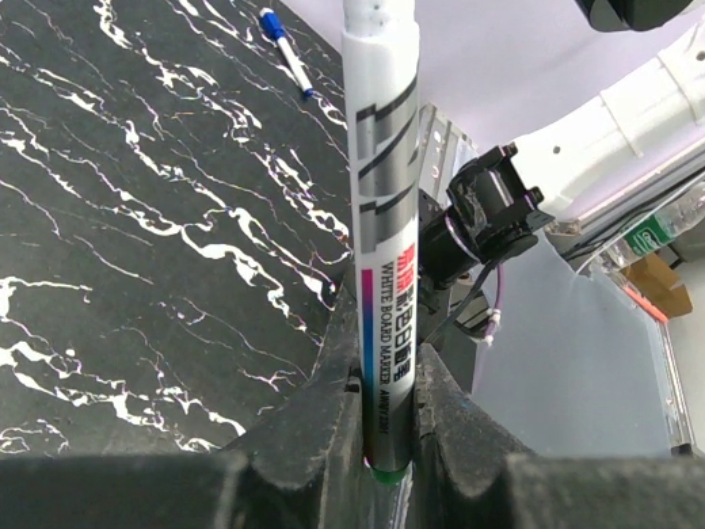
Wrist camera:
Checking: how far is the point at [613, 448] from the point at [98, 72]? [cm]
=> Best guess: 64.3 cm.
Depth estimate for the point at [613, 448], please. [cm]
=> Close to 65.7 cm.
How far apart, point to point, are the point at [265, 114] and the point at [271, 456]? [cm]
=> Estimated: 51.5 cm.
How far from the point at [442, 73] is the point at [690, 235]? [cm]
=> Straight line: 255.0 cm.
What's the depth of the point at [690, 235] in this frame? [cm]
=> It's 277.4 cm away.
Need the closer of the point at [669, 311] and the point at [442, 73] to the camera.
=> I'd say the point at [442, 73].
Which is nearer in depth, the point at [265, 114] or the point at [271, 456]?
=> The closer one is the point at [271, 456].
